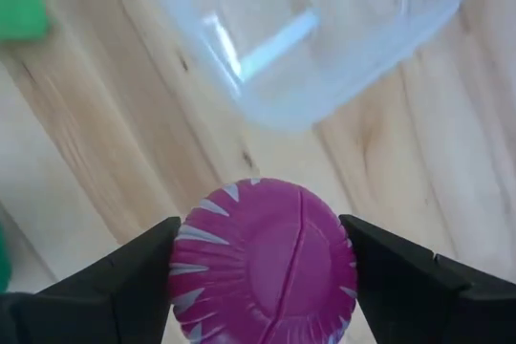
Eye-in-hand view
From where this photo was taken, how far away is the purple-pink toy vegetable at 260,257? roughly 0.077 meters
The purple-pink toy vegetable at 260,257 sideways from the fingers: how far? left by 0.003 meters
